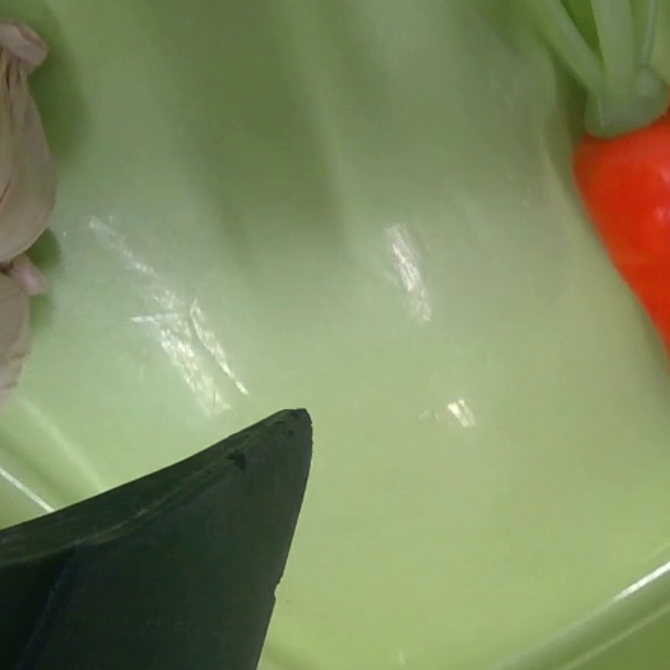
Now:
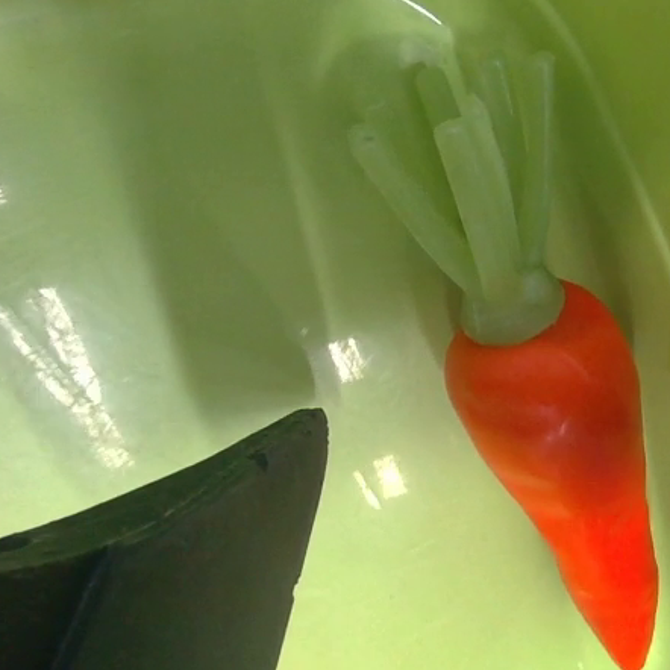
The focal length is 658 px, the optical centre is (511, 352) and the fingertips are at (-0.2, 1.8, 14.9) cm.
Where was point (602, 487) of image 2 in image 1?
out of view
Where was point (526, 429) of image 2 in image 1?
[638, 215]
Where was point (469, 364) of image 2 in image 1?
[590, 154]
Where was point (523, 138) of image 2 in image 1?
out of view
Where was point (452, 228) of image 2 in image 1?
[580, 29]
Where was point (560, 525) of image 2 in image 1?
[665, 303]
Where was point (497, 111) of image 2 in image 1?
out of view
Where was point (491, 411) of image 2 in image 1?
[608, 197]
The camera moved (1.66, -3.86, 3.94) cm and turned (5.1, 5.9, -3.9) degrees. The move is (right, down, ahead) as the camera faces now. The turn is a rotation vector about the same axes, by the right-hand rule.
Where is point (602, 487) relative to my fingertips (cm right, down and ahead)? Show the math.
Match in image 1: out of view, so can't triangulate
Depth by eye ≈ 15.3 cm
Right of the camera = (x − centre x) × depth ÷ focal length = (602 − 511) × 15.3 ÷ 658 = 2.1 cm
Down from the camera = (y − centre y) × depth ÷ focal length = (487 − 352) × 15.3 ÷ 658 = 3.1 cm
From the fingertips = (right, down, depth) − fingertips = (2.1, 3.1, 15.3) − (-0.2, 1.8, 14.9) = (2.3, 1.3, 0.4) cm
Between the fingers? maybe
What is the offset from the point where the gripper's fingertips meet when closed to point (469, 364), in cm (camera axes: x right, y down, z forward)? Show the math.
Match in image 1: (590, 154)
Lens distortion: small
With the camera's turn undone = (590, 154) rotated by (-5.1, -5.9, 3.9) degrees = (532, 221)
Shift in y = 221 − 364 = -143 px
Pixels from centre = 221 − 352 = -131 px
Depth = (focal length × move down − pixels from centre × move ahead) ÷ shift = (658 × (-3.86) − (-131) × 3.94) ÷ (-143) = (-2539.88 − (-516.14)) ÷ (-143) = -2023.74 ÷ (-143) = 14.2 cm
Right of the camera = (x − centre x) × depth ÷ focal length = (469 − 511) × 14.2 ÷ 658 = -0.9 cm
Down from the camera = (y − centre y) × depth ÷ focal length = (364 − 352) × 14.2 ÷ 658 = 0.3 cm
From the fingertips = (right, down, depth) − fingertips = (-0.9, 0.3, 14.2) − (-0.2, 1.8, 14.9) = (-0.7, -1.5, -0.7) cm
Between the fingers? maybe
